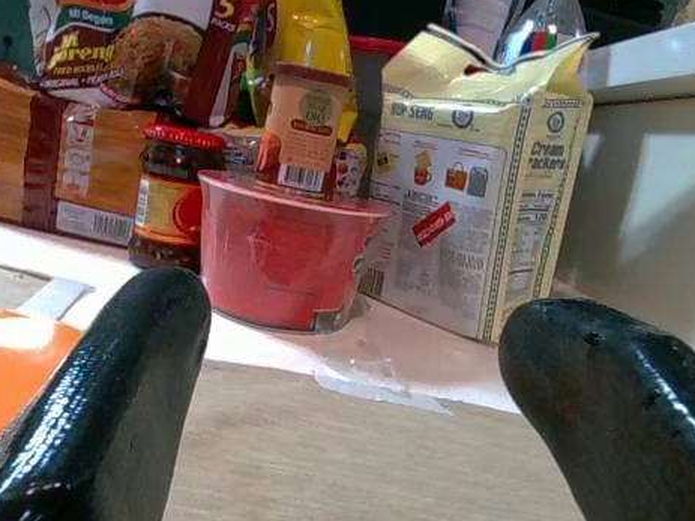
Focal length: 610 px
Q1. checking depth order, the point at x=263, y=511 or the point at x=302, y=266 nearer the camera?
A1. the point at x=263, y=511

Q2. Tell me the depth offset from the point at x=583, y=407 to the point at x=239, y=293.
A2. 296 millimetres

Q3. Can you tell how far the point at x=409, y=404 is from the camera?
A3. 309 millimetres

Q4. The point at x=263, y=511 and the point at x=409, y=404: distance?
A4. 130 millimetres

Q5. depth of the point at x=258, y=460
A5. 223 millimetres

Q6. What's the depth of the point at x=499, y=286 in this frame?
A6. 435 millimetres

